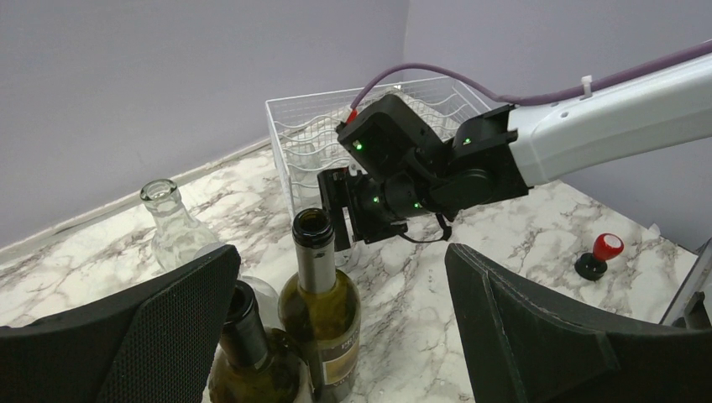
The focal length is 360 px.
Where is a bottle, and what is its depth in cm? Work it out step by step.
Pixel: (320, 302)
Opposite edges: (279, 305), (359, 305)
Size in pixels = 359 - 279 = 80 px
Real size ~ 6.9 cm
Depth = focal length * real size / size in pixels = 360 * 6.9 / 80 = 31.1 cm
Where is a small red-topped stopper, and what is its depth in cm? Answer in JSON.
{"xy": [609, 243], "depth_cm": 52.2}
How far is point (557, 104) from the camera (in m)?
0.280
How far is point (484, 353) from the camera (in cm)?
10.9
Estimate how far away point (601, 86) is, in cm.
26.5
